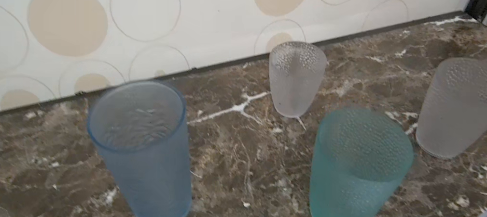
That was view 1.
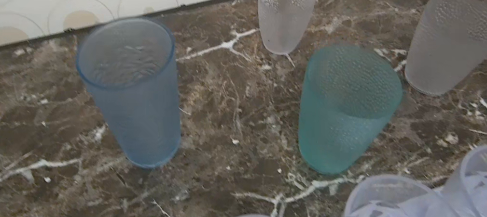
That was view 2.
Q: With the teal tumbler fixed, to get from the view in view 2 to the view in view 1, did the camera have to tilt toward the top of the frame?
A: yes
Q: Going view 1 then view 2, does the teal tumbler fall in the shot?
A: no
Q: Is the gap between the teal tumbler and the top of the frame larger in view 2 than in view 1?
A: no
